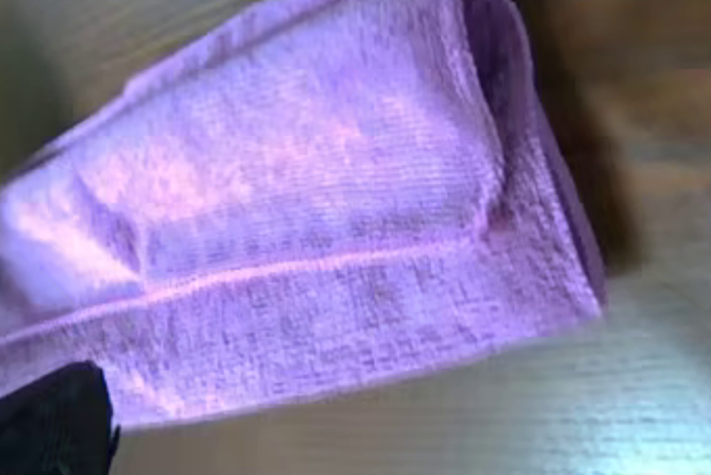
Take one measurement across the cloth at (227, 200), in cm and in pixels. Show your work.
Real span ≈ 11.7 cm
Edge pixels: (180, 51), (291, 400)
Apparent span = √((291 − 180)² + (400 − 51)²) = 366 px
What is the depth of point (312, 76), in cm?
16.2
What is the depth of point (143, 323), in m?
0.23
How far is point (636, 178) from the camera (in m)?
0.15
